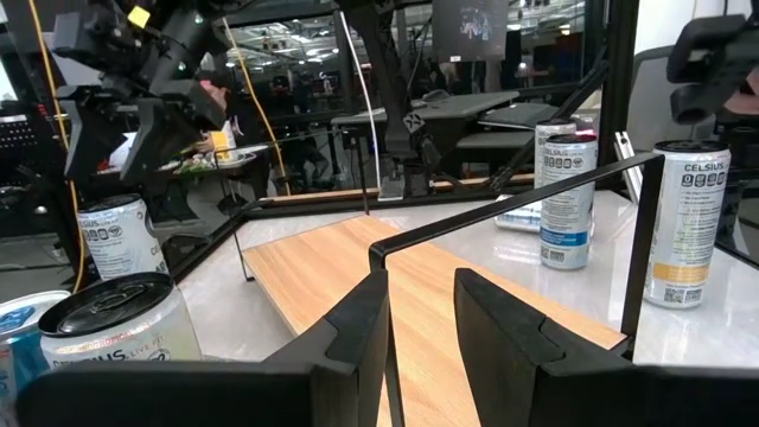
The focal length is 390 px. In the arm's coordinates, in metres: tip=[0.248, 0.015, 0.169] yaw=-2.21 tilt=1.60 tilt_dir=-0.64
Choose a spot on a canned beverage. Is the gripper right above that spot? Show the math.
Canned beverage: at (120, 322)
Where the gripper would land: below the image
Gap right in the image: about -0.125 m
Gap up in the image: about 0.041 m
Image right, in the arm's axes = (cos(yaw), sin(yaw)) = (cos(-2.21), sin(-2.21)) = (-0.597, -0.803)
Image up, in the arm's axes = (-sin(yaw), cos(yaw)) = (0.803, -0.597)
Move = gap right * image right + gap up * image up = -0.125 * (-0.597, -0.803) + 0.041 * (0.803, -0.597) = (0.108, 0.076) m
Goal = tip + move = (0.248, 0.015) + (0.108, 0.076) = (0.356, 0.091) m
Distance to move = sqrt(0.108^2 + 0.076^2) = 0.132 m
Lined up (within 0.02 m)? 0.132 >= 0.02, so no
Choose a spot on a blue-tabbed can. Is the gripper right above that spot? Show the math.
Blue-tabbed can: at (21, 357)
Where the gripper would land: below the image
Gap right in the image: about -0.210 m
Gap up in the image: about 0.070 m
Image right, in the arm's axes = (cos(yaw), sin(yaw)) = (cos(-2.21), sin(-2.21)) = (-0.597, -0.803)
Image up, in the arm's axes = (-sin(yaw), cos(yaw)) = (0.803, -0.597)
Move = gap right * image right + gap up * image up = -0.210 * (-0.597, -0.803) + 0.070 * (0.803, -0.597) = (0.182, 0.127) m
Goal = tip + move = (0.248, 0.015) + (0.182, 0.127) = (0.430, 0.142) m
Distance to move = sqrt(0.182^2 + 0.127^2) = 0.222 m
Lined up (within 0.02 m)? 0.222 >= 0.02, so no
